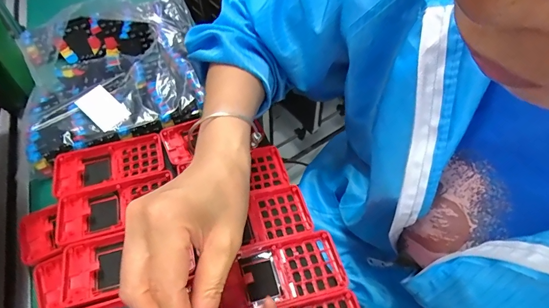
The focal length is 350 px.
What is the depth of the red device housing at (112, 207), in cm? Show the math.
Edge pixels: (57, 207), (172, 179)
Real span ≈ 12.8 cm
Span in the image = √((172 - 57)² + (207 - 179)²) = 118 px
Depth = focal length · real span / span in the image = 350 · 12.8 / 118 = 38.0 cm
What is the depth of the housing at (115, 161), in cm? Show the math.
Edge pixels: (53, 178), (163, 148)
Real span ≈ 13.5 cm
Span in the image = √((163 - 53)² + (178 - 148)²) = 114 px
Depth = focal length · real span / span in the image = 350 · 13.5 / 114 = 41.4 cm
